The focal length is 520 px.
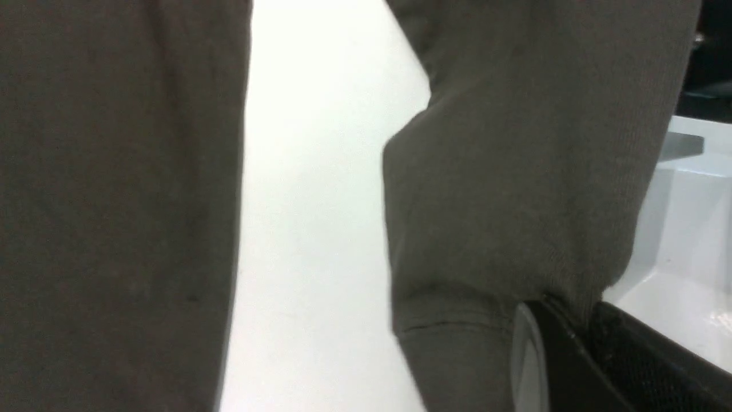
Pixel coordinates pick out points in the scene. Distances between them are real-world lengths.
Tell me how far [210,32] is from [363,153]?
0.311 feet

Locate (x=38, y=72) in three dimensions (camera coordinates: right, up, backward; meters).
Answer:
(-0.157, 0.066, -0.246)

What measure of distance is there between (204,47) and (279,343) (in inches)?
6.08

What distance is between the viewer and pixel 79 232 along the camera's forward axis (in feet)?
0.839

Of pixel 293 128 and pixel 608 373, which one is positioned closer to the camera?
pixel 608 373

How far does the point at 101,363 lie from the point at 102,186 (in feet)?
0.293

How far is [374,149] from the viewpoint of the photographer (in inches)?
10.42

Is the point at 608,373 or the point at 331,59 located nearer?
the point at 608,373

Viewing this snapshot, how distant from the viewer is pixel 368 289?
0.897ft

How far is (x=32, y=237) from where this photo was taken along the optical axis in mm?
254

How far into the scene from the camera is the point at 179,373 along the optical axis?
0.882ft

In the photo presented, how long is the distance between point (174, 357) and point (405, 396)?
0.404ft

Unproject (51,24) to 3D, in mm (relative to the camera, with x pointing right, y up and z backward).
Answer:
(-150, 89, -245)

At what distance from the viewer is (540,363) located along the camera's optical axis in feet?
0.306

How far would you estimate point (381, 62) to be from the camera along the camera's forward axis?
0.853 feet

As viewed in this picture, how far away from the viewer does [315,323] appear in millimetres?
274

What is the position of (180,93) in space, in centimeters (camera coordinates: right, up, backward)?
(-9.1, 5.8, -25.3)

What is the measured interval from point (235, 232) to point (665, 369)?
211 mm

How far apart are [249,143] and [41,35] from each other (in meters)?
0.107

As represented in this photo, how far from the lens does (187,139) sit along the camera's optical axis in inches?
10.08

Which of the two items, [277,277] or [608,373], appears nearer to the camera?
[608,373]
